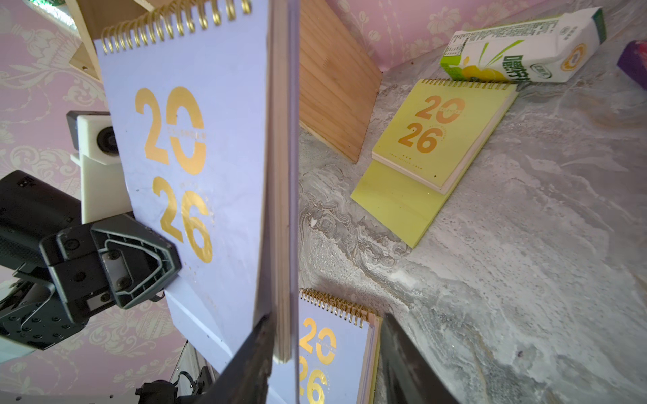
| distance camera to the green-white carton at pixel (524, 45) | 232 mm. |
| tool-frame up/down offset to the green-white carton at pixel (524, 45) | 114 mm up. |
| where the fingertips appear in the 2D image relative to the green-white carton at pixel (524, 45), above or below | Below. |
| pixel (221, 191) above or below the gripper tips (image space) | Above. |
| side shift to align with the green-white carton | 204 mm to the right. |
